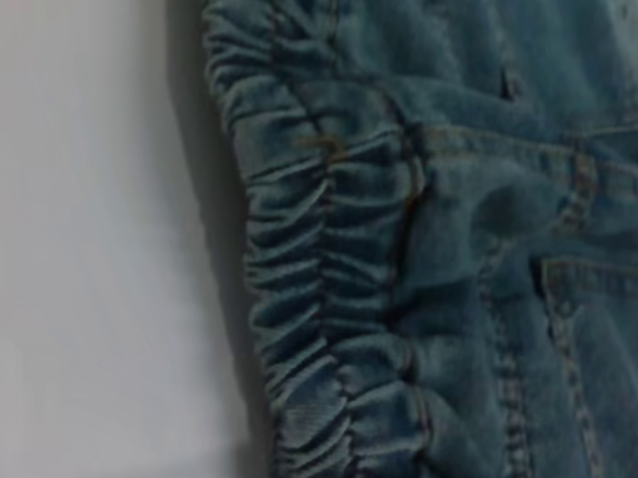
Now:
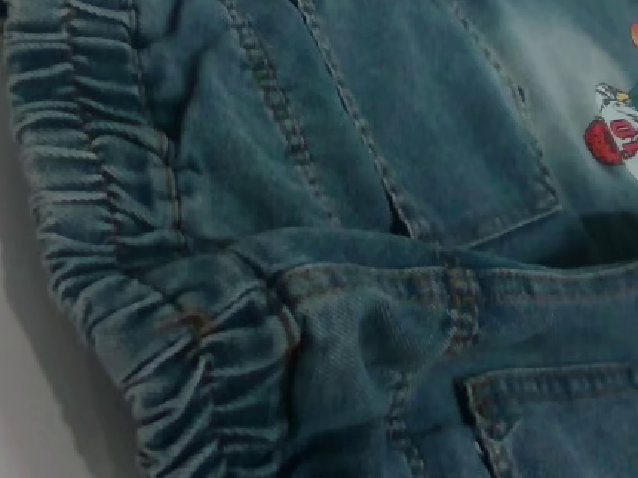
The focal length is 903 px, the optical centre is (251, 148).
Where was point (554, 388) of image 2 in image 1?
[611, 283]
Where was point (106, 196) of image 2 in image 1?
out of view
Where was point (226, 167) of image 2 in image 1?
out of view
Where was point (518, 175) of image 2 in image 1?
[611, 87]
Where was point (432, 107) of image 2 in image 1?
[549, 0]
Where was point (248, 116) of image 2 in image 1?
out of view
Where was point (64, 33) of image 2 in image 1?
out of view
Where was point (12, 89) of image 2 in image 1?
out of view
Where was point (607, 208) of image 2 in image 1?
out of view
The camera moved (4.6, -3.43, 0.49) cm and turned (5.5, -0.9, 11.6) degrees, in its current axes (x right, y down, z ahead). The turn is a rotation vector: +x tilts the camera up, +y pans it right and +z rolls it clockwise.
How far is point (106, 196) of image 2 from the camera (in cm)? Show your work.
Match in image 1: out of view, so can't triangulate
Depth by eye: about 26.2 cm
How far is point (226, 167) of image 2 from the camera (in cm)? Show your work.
Match in image 1: out of view, so can't triangulate
Depth by eye: about 29.0 cm
